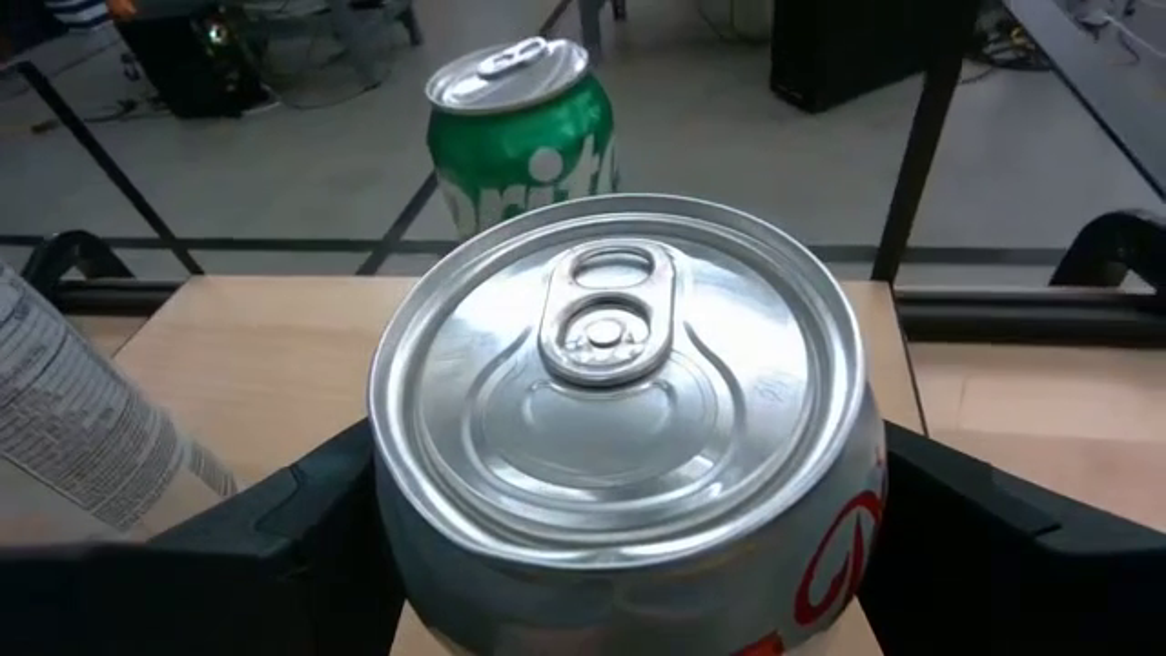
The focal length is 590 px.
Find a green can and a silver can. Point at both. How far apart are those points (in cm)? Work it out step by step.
Green can: at (520, 119), depth ≈ 18.2 cm
Silver can: at (625, 416), depth ≈ 7.0 cm
Gap across the image ≈ 7.8 cm
Depth gap = 18.2 - 7.0 = 11.2 cm
Distance = √(gap across the image² + depth gap²) = √(7.8² + 11.2²) = 13.6 cm
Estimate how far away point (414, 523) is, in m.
0.067
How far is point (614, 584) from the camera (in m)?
0.060
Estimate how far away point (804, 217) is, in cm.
167.6
